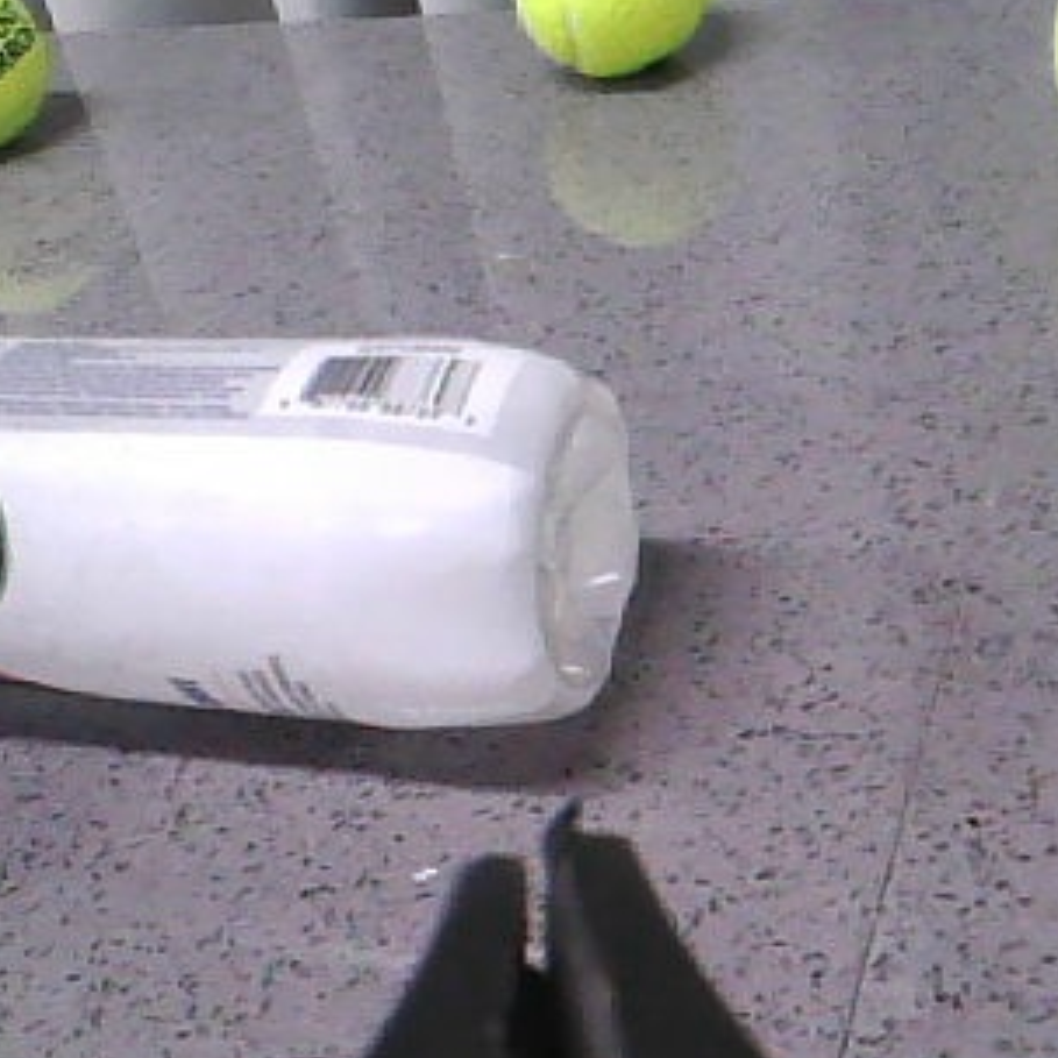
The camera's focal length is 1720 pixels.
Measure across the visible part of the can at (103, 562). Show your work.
Actual size: about 6.8 cm
Edge pixels: (102, 693), (106, 340)
Size in the image = sqrt((106 - 102)^2 + (693 - 340)^2) = 353 px
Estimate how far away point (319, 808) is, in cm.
32.5
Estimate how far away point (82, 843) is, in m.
0.329
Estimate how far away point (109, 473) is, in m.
0.304
